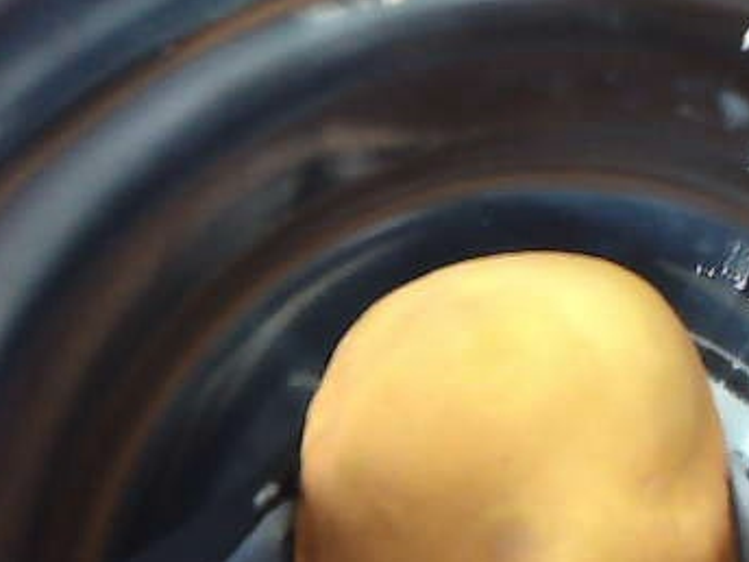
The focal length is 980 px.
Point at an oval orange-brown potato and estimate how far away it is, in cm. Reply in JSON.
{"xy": [512, 545], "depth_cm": 10.5}
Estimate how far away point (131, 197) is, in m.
0.158
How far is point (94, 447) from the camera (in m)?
0.165
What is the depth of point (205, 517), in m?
0.108
